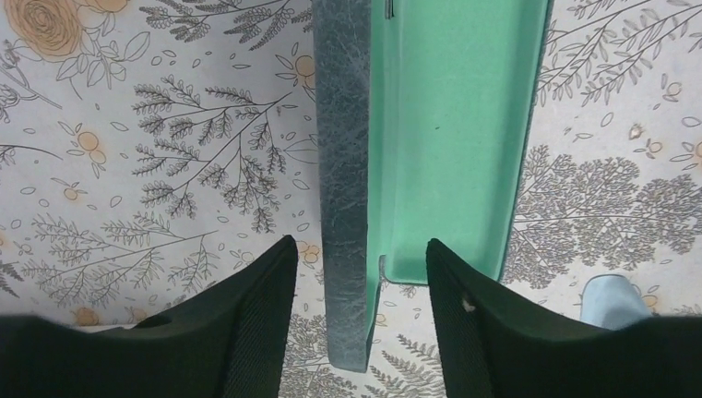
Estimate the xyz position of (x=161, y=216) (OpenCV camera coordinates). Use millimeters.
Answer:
(-117, 11, 251)

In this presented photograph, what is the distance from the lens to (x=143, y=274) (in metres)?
0.275

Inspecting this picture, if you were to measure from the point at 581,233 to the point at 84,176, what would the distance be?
0.294 metres

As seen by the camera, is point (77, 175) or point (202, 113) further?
point (77, 175)

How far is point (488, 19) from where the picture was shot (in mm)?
175

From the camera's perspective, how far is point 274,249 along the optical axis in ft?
0.425

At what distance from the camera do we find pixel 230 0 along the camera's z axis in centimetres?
18.8

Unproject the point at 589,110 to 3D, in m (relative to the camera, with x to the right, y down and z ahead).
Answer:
(0.116, -0.043, 0.185)

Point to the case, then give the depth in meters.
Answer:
[457, 117], 0.196 meters

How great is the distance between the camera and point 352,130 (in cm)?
12.0

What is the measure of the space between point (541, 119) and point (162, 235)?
0.233 m

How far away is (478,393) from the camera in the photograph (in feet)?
0.269

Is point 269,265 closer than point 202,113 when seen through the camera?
Yes

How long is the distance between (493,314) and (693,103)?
0.178m

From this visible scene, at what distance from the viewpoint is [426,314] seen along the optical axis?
255mm

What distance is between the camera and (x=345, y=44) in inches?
4.29
